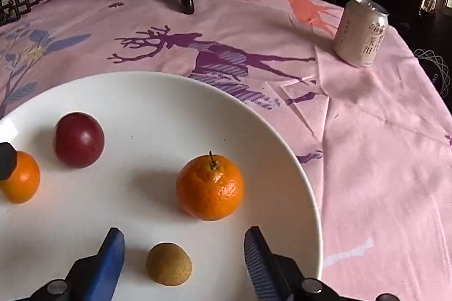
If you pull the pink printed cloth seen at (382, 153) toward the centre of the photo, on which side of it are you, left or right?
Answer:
Left.
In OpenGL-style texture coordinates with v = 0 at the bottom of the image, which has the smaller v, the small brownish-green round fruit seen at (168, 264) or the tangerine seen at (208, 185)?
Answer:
The small brownish-green round fruit.
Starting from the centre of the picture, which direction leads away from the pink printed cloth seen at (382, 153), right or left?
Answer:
Left.
